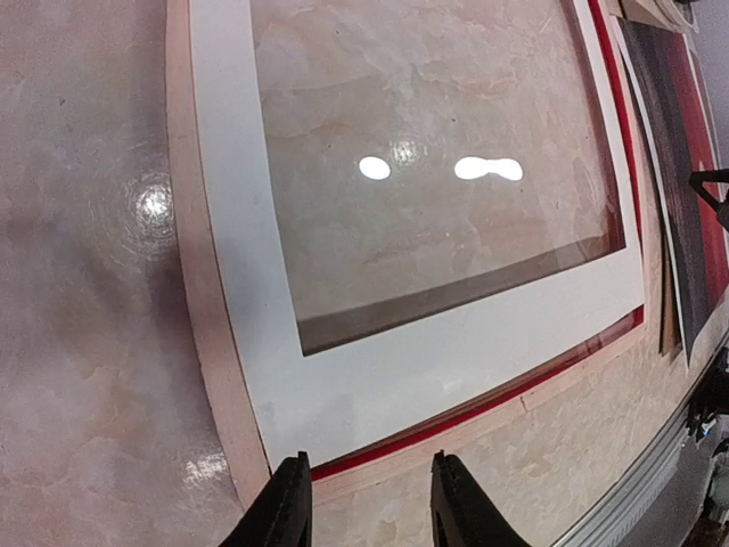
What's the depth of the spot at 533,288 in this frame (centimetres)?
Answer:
approximately 21.6 centimetres
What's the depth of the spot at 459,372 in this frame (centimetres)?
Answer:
approximately 19.1 centimetres
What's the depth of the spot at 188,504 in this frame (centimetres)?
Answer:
approximately 15.0 centimetres
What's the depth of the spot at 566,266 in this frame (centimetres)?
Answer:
approximately 25.1 centimetres
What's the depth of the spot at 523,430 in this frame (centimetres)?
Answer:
approximately 24.2 centimetres
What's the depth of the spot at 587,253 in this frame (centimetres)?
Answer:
approximately 26.3 centimetres
